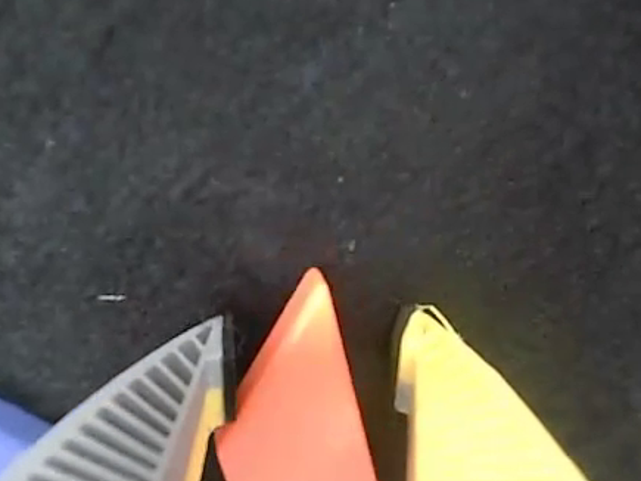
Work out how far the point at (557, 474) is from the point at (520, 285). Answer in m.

0.035 m

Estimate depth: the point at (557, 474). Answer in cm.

9.0 cm

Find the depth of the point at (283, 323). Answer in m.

0.109 m

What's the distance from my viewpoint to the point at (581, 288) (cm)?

12.0 cm

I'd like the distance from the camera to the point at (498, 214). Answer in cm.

11.2 cm

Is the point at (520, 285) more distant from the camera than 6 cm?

Yes

